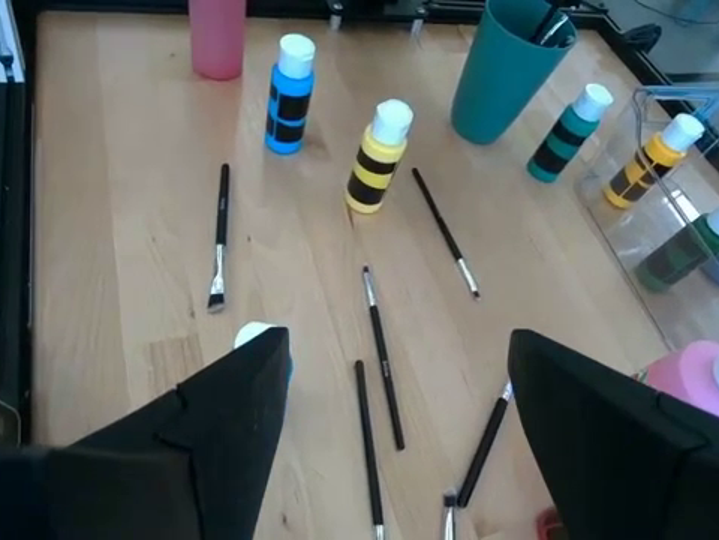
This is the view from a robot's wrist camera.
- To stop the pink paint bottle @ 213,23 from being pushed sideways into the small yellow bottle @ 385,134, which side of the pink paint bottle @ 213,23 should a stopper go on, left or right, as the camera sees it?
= right
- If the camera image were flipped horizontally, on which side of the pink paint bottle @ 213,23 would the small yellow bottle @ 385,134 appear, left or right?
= left
